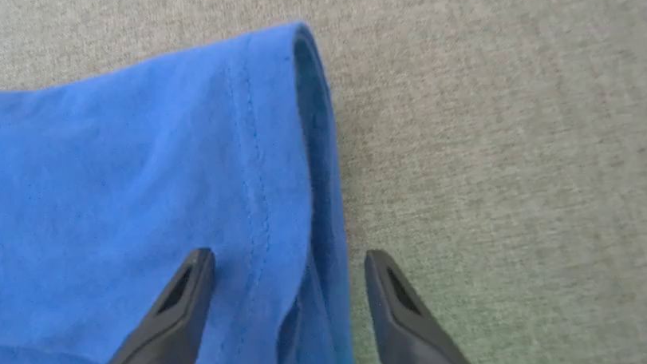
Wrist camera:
1. Q: distance between the point at (569, 111) and the point at (466, 183), in cm?
3.9
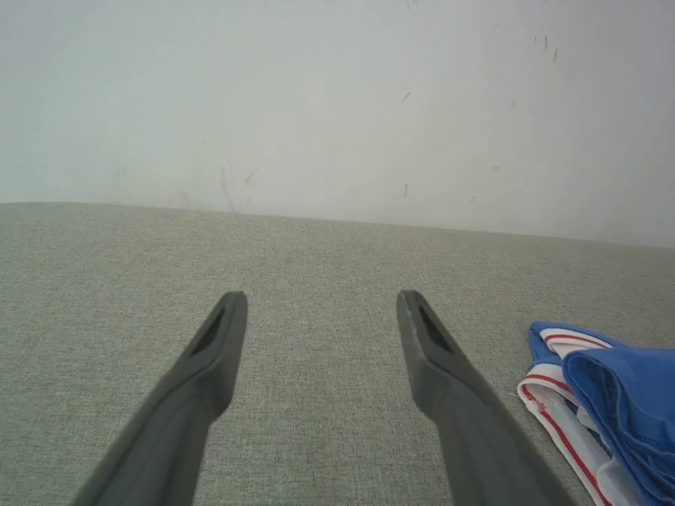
2. Q: distance between the point at (580, 420) and the point at (169, 163), in cm?
53.9
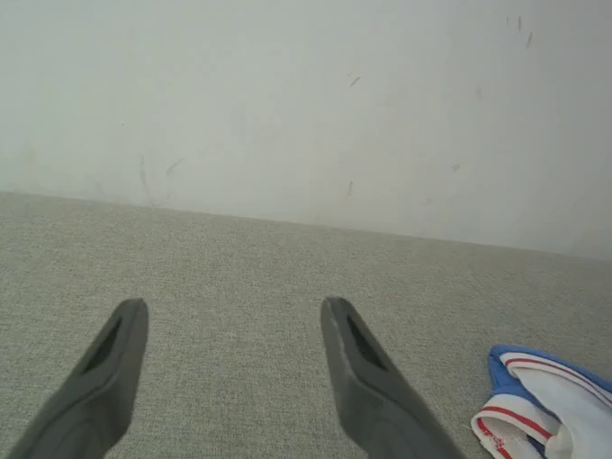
3. Q: distance between the point at (201, 256) and the point at (565, 455), in cm?
25.2
